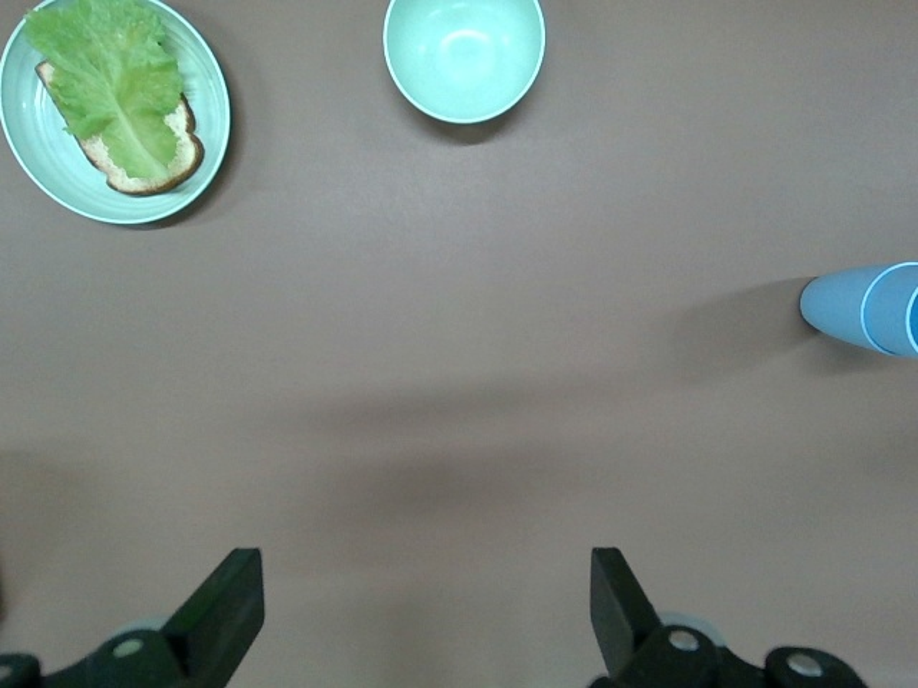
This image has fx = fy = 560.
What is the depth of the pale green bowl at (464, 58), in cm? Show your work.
True size ≈ 13.4 cm
Edges: (386, 61), (541, 61)
Apparent size = 541 - 386 = 155 px
Depth = focal length * true size / apparent size = 560 * 13.4 / 155 = 48.4 cm
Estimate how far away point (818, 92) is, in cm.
52.3
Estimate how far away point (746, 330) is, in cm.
55.8
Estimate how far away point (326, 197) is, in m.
0.53
